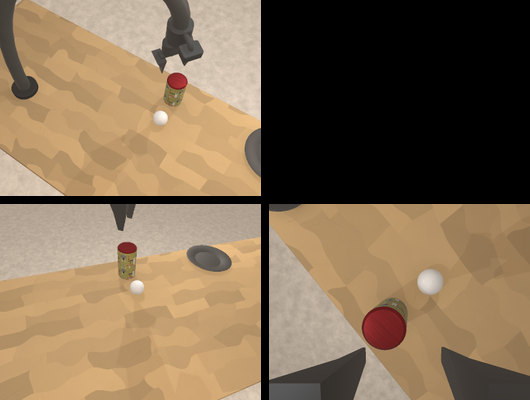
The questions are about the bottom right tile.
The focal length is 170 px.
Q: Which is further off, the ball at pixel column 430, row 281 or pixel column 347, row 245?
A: Pixel column 347, row 245.
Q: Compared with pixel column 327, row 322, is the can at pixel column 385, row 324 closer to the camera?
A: Yep.
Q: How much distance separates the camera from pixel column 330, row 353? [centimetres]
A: Around 136.3 centimetres.
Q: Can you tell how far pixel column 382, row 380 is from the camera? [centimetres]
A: Around 136.6 centimetres.
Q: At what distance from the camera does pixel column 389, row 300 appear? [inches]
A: Around 12.4 inches.
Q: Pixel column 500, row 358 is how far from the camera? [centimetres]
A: Around 36.5 centimetres.
